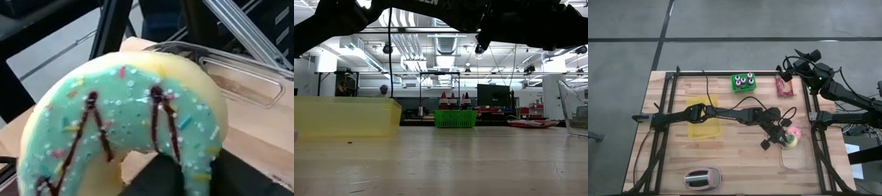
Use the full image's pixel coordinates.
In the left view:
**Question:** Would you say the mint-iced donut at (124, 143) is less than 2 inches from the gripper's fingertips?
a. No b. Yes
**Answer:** b. Yes

